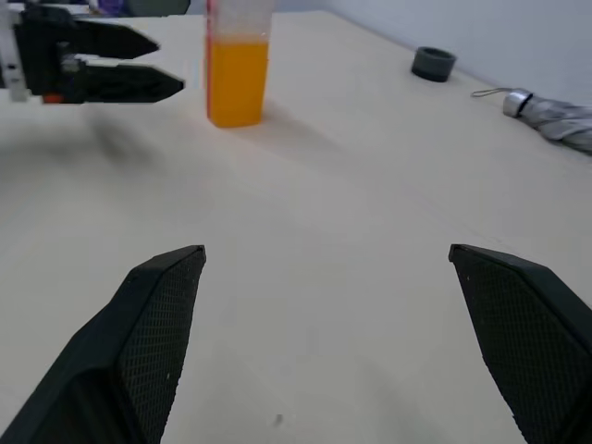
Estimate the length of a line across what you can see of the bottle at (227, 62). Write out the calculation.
True span ≈ 6.1 cm
Edge pixels: (205, 62), (267, 64)
Span in the image = sqrt((267 - 205)^2 + (64 - 62)^2) = 62 px
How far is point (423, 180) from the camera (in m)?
0.35
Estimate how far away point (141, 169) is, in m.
0.30
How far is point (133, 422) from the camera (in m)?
0.06
